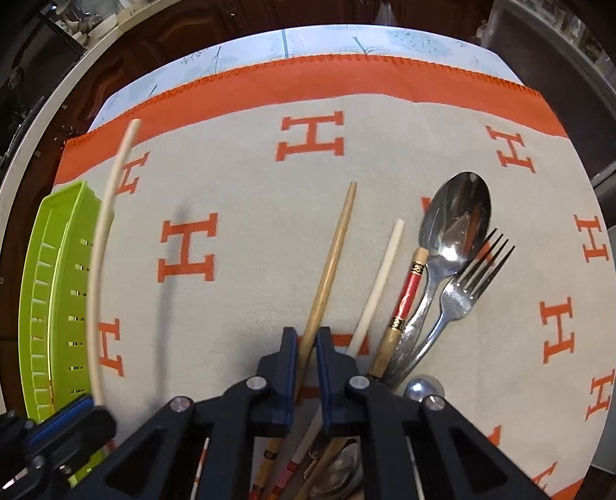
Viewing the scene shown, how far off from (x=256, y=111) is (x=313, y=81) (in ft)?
0.191

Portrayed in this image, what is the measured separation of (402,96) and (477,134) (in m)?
0.070

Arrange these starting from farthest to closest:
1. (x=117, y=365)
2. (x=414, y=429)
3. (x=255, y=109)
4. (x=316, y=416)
(x=255, y=109), (x=117, y=365), (x=316, y=416), (x=414, y=429)

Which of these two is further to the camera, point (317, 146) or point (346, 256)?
point (317, 146)

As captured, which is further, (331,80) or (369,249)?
(331,80)

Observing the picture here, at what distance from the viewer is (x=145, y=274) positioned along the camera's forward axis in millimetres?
148

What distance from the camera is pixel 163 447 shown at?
1.60 inches

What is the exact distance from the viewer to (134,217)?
164 mm

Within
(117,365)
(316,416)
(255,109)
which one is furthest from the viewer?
(255,109)

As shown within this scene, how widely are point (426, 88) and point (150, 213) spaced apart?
0.836 ft

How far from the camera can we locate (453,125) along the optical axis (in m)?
0.156

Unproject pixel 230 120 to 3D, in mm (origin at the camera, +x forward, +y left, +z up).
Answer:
(178, 63, 107)

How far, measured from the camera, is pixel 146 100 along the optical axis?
21.5 centimetres

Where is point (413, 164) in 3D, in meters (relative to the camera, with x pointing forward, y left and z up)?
(0.148, -0.070, 0.058)

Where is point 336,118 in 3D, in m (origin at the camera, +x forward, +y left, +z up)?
(0.166, -0.021, 0.098)

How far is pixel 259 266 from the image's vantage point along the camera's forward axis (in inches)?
5.48

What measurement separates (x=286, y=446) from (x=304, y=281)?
9.6cm

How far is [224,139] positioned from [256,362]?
0.160m

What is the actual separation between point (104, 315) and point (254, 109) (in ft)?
0.680

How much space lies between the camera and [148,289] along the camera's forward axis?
0.473 ft

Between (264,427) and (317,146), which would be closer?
(264,427)

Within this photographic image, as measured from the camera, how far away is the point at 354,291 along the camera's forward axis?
0.129 m

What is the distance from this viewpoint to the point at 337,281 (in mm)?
132
